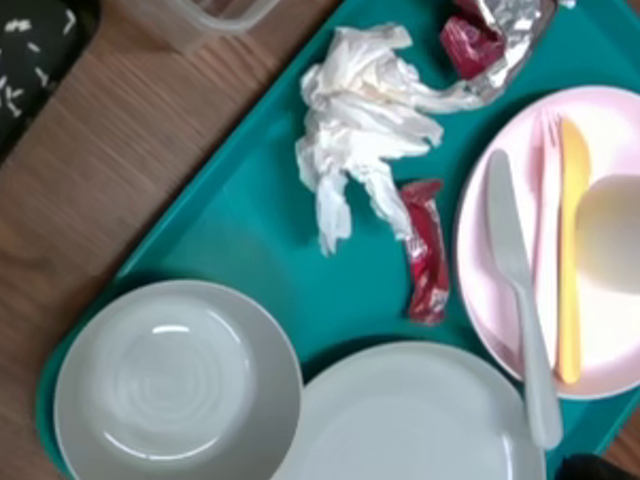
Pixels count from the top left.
Between the grey plate at (436, 468) and the black tray at (22, 9), what's the distance? Give it in millimetres. 350
Between the red packet at (424, 249) and the yellow fork at (570, 245), what's the distance? Give it in millimetres. 99
Between the white knife at (539, 381) and point (407, 425), what's the distance? Give it in millimetres. 79
